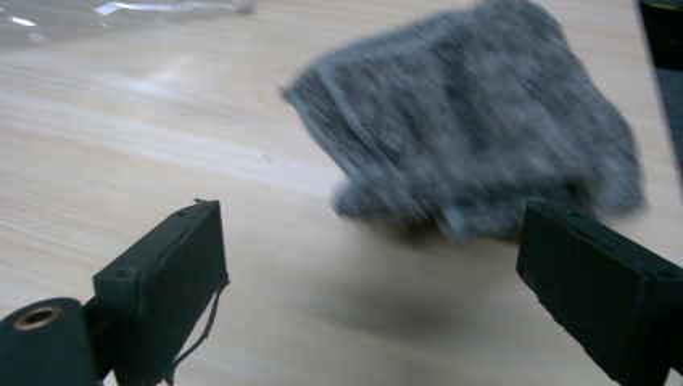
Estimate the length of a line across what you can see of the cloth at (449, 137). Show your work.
Actual size ≈ 12.0 cm
Edges: (342, 169), (600, 93)
Apparent size = √((600 − 342)² + (169 − 93)²) = 269 px
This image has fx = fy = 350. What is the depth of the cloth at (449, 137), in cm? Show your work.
Depth = focal length × actual size ÷ apparent size = 350 × 12.0 ÷ 269 = 15.6 cm
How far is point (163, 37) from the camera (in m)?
0.23
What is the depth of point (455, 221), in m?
0.11
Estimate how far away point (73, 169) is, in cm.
17.6
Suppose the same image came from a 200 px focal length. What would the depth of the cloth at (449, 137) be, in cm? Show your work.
Depth = focal length × actual size ÷ apparent size = 200 × 12.0 ÷ 269 = 8.9 cm
